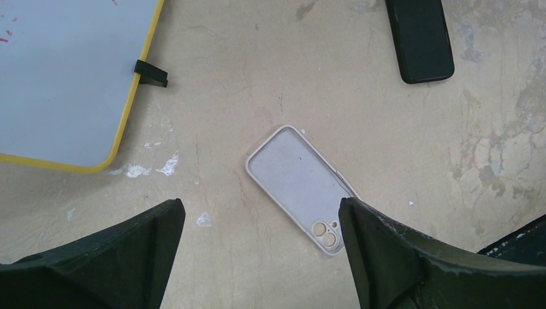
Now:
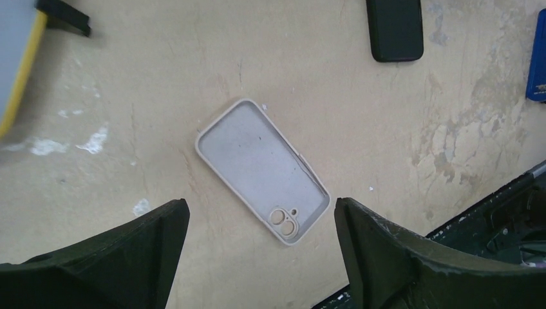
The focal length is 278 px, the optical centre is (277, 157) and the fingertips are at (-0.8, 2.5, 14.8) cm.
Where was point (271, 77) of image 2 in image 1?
[308, 106]
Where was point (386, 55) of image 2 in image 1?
[415, 76]
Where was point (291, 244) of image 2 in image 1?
[334, 255]
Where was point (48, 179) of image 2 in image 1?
[137, 196]
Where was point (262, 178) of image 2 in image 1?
[304, 194]
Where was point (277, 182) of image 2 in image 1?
[317, 197]
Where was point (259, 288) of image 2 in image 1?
[305, 296]
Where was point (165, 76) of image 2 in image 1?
[221, 112]
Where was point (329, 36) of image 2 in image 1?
[358, 66]
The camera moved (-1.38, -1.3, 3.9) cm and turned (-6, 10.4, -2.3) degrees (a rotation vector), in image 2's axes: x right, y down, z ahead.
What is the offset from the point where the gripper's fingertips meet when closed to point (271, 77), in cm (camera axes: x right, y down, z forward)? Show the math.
In image 1: (308, 106)
Lens distortion: small
Corrected for the turn = (308, 106) rotated by (6, -10.4, 2.3) degrees = (260, 76)
Shift in x = 260 - 271 = -11 px
Pixels from centre = 260 - 277 = -17 px
Depth = (focal length · move right - pixels from centre · move ahead) / shift = (278 · (-1.38) - (-17) · 3.9) / (-11) = (-383.64 - (-66.3)) / (-11) = -317.34 / (-11) = 28.8 cm
Right of the camera = (x - centre x) · depth / focal length = (271 - 277) · 28.8 / 278 = -0.6 cm
Down from the camera = (y - centre y) · depth / focal length = (77 - 157) · 28.8 / 278 = -8.3 cm
From the fingertips = (right, down, depth) - fingertips = (-0.6, -8.3, 28.8) - (-0.8, 2.5, 14.8) = (0.2, -10.8, 14.0) cm
If I closed now, would that point be between the fingertips? no
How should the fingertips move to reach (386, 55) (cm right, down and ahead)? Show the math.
In image 1: (415, 76)
Lens distortion: small
Corrected for the turn = (415, 76) rotated by (6, -10.4, 2.3) degrees = (364, 55)
Shift in x = 364 - 386 = -22 px
Pixels from centre = 364 - 277 = 87 px
Depth = (focal length · move right - pixels from centre · move ahead) / shift = (278 · (-1.38) - 87 · 3.9) / (-22) = (-383.64 - 339.3) / (-22) = -722.94 / (-22) = 32.9 cm
Right of the camera ≈ 13.1 cm
Down from the camera ≈ -12.2 cm
From the fingertips = (right, down, depth) - fingertips = (13.1, -12.2, 32.9) - (-0.8, 2.5, 14.8) = (13.9, -14.7, 18.1) cm
If I closed now, would that point be between the fingertips? no
